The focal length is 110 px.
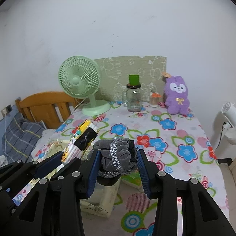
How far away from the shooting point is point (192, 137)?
373 millimetres

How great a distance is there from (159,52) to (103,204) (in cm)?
67.4

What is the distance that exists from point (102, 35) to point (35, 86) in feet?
2.411

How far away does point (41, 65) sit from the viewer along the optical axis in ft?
2.201

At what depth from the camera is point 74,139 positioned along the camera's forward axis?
0.462 feet

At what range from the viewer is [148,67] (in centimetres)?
57.2

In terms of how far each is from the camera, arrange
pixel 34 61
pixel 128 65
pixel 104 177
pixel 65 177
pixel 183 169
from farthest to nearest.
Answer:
1. pixel 34 61
2. pixel 128 65
3. pixel 183 169
4. pixel 104 177
5. pixel 65 177

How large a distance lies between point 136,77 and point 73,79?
289 millimetres

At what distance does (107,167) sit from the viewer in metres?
0.110

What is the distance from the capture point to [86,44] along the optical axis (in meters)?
0.558

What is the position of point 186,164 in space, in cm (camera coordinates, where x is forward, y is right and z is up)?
(27.6, 21.2, -14.1)

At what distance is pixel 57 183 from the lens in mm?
66

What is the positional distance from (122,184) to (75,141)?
0.200 m

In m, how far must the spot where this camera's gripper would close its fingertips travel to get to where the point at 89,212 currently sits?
0.163

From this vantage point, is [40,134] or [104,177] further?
[40,134]

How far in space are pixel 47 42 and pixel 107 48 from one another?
19.13 inches

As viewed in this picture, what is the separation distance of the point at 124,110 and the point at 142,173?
521mm

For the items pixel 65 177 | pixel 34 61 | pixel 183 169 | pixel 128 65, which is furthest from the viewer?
pixel 34 61

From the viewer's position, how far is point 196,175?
0.772 feet

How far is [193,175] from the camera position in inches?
9.43

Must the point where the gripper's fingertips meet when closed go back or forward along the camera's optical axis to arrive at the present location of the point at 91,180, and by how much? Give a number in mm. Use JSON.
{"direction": "back", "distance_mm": 52}

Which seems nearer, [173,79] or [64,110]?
[173,79]

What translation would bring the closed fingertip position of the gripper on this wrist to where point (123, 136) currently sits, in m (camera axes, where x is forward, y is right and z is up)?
(0.303, 0.021, -0.026)

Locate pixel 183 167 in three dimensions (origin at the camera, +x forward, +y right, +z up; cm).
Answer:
(27.1, 19.9, -14.6)

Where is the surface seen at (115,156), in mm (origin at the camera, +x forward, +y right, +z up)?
(106, -2, -38)

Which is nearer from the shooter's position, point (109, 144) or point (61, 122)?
point (109, 144)

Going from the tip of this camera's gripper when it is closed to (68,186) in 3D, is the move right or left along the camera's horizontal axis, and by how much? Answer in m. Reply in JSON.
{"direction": "left", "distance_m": 0.035}
